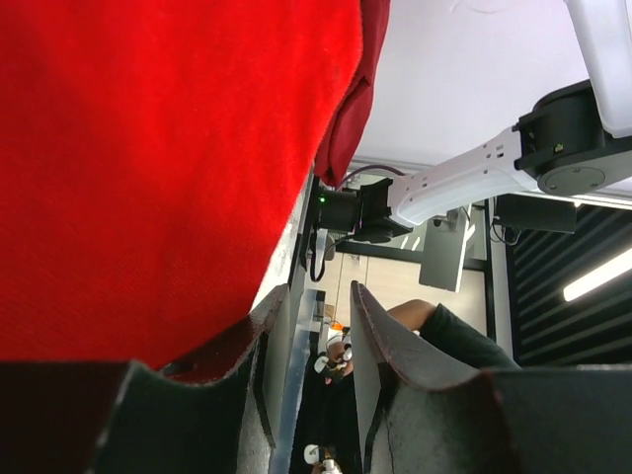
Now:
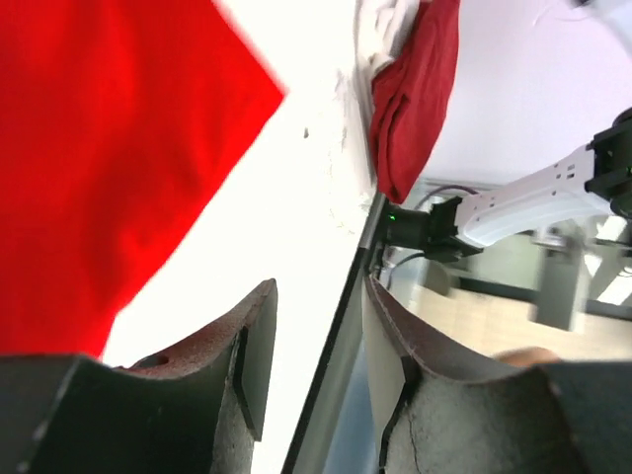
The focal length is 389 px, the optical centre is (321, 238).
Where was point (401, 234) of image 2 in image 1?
[333, 217]
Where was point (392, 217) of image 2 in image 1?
[322, 200]
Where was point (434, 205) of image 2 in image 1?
[362, 187]
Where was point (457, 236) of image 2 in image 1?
[390, 217]
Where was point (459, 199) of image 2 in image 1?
[390, 181]
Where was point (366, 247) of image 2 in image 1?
[301, 232]
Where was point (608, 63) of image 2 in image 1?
[507, 57]
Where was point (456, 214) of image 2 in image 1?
[388, 195]
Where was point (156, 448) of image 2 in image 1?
on the gripper
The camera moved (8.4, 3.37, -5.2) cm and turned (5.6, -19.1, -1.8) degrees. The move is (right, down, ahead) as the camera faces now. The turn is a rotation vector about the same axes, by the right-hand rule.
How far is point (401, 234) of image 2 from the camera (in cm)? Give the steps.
In image 1: (333, 217)
Lens distortion: small
Without the rotation = (333, 217) rotated by (-5.6, 19.1, 1.8) degrees = (469, 258)
Shift in x = 469 - 401 = 68 px
Pixels from centre = 469 - 321 = 148 px
Depth = (focal length × move right - pixels from centre × move ahead) / shift = (389 × 8.4 - 148 × (-5.2)) / 68 = (3267.6 - (-769.6)) / 68 = 4037.2 / 68 = 59.4 cm
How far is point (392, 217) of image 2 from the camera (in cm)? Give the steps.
In image 1: (322, 200)
Lens distortion: small
Without the rotation = (322, 200) rotated by (-5.6, 19.1, 1.8) degrees = (457, 240)
Shift in x = 457 - 392 = 65 px
Pixels from centre = 457 - 321 = 136 px
Depth = (focal length × move right - pixels from centre × move ahead) / shift = (389 × 8.4 - 136 × (-5.2)) / 65 = (3267.6 - (-707.2)) / 65 = 3974.8 / 65 = 61.2 cm
